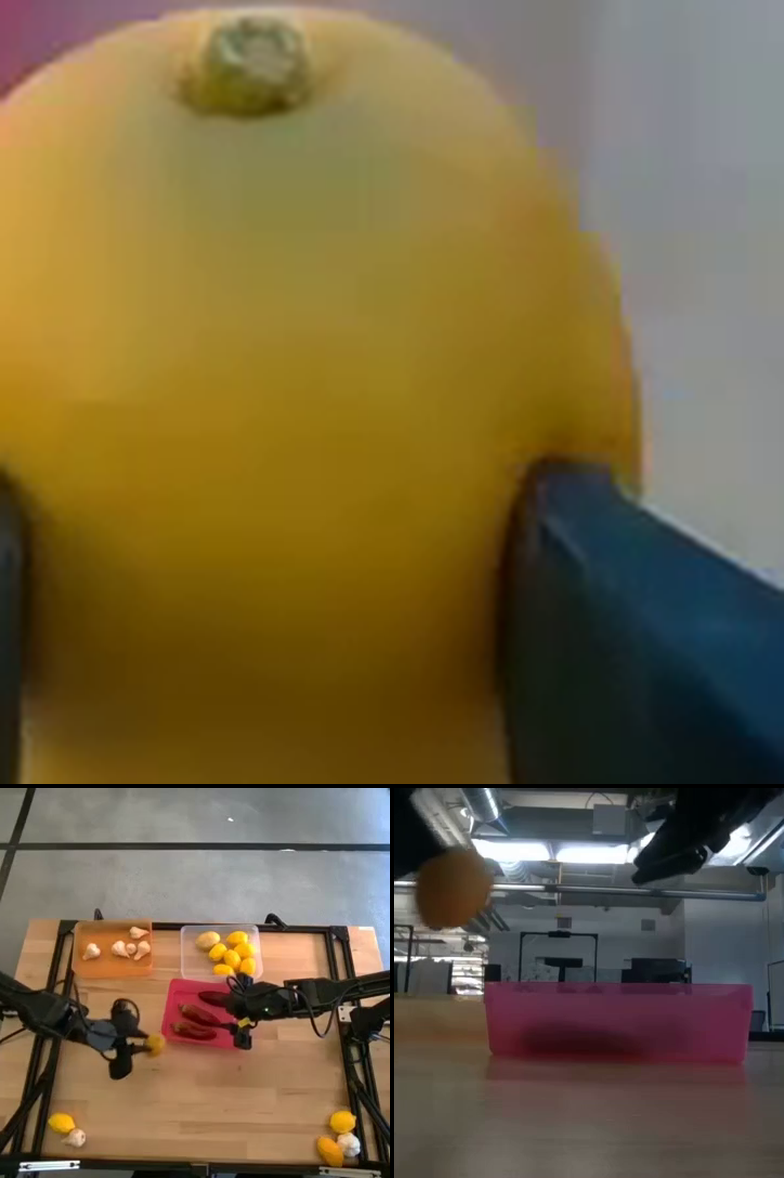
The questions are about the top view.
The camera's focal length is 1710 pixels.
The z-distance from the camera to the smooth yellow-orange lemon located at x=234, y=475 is 10 centimeters.
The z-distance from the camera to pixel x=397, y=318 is 10 centimeters.
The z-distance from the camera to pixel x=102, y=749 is 10 centimeters.
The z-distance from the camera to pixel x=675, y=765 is 8 centimeters.
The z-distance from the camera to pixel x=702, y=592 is 9 centimeters.
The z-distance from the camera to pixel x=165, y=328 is 10 centimeters.
